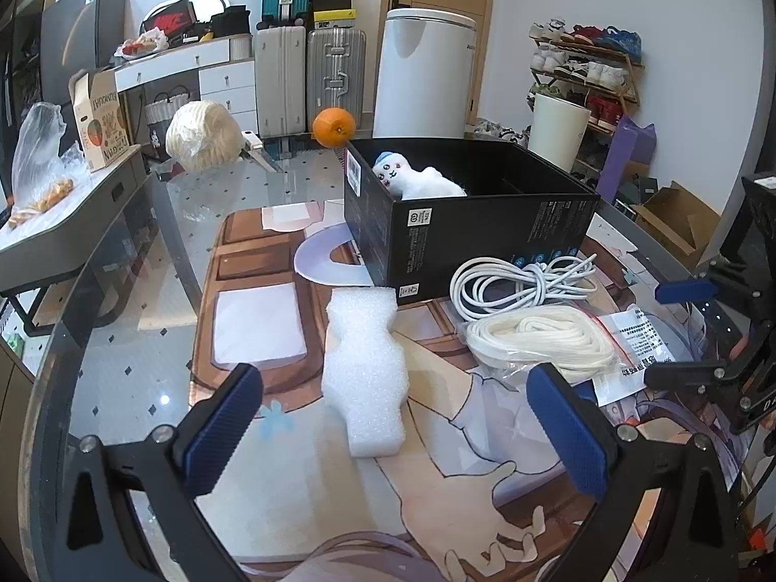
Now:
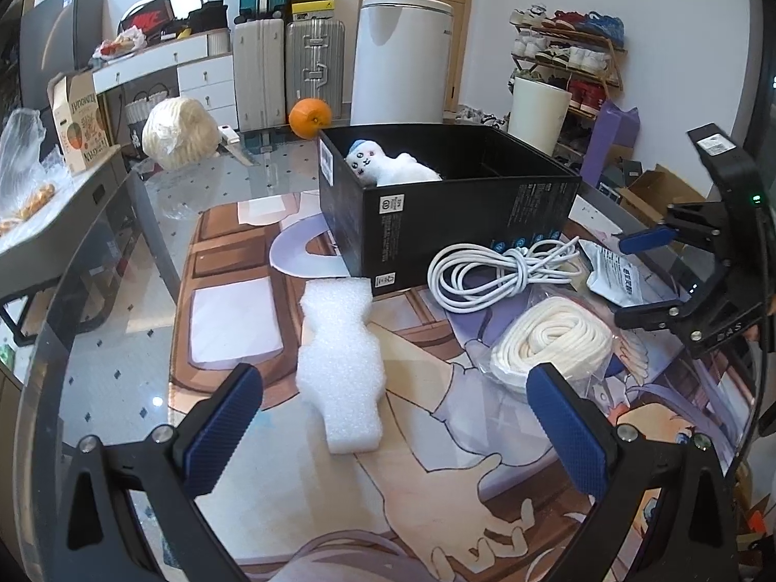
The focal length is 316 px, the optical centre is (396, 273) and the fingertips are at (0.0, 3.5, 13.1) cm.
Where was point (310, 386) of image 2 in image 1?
[336, 390]
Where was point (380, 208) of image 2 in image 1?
[408, 220]
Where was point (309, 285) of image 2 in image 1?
[336, 292]
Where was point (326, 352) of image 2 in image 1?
[351, 358]
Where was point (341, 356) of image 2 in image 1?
[366, 363]
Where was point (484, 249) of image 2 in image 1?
[504, 264]
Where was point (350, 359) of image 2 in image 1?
[375, 366]
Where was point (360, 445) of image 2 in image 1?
[382, 449]
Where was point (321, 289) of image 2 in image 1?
[347, 297]
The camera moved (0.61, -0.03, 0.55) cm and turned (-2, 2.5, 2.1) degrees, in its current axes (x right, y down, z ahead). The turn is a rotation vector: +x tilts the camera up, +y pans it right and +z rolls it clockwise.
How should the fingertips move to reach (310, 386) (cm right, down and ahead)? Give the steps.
In image 1: (336, 390)
Lens distortion: too large to triangulate
Depth ≈ 12.4 cm
Right of the camera ≈ -3.6 cm
Down from the camera ≈ 4.8 cm
Offset = (right, down, depth) - fingertips = (-3.6, 4.8, 12.4) - (0.0, 3.5, 13.1) = (-3.6, 1.3, -0.7) cm
Would the fingertips close on that exact spot? maybe
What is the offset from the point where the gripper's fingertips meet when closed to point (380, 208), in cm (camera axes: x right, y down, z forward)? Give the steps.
In image 1: (408, 220)
Lens distortion: small
Without the rotation = (408, 220) rotated by (2, -2.5, -2.1) degrees = (392, 208)
Parallax in x = 392 - 380 = 12 px
Pixels from centre = 392 - 396 = -4 px
Depth = (focal length · move right - pixels from centre · move ahead) / parallax = (316 · 0.61 - (-4) · 0.55) / 12 = (192.76 - (-2.2)) / 12 = 194.96 / 12 = 16.2 cm
Right of the camera = (x - centre x) · depth / focal length = (380 - 396) · 16.2 / 316 = -0.8 cm
Down from the camera = (y - centre y) · depth / focal length = (208 - 273) · 16.2 / 316 = -3.3 cm
Offset = (right, down, depth) - fingertips = (-0.8, -3.3, 16.2) - (0.0, 3.5, 13.1) = (-0.8, -6.8, 3.1) cm
Would the fingertips close on that exact spot? no
